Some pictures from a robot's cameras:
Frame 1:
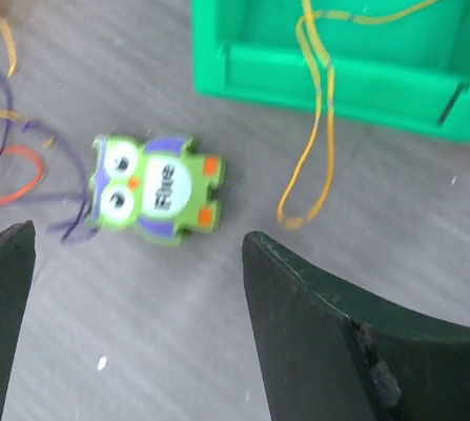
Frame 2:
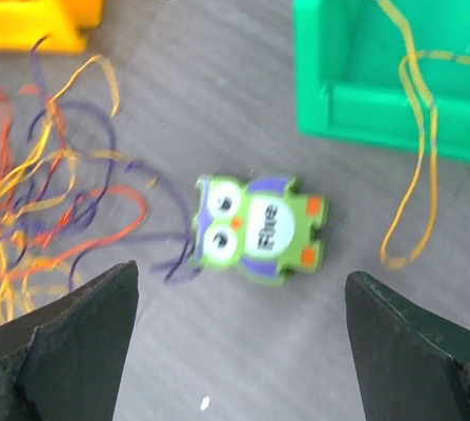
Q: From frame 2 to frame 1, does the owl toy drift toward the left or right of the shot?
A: Left
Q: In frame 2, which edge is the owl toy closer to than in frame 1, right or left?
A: Right
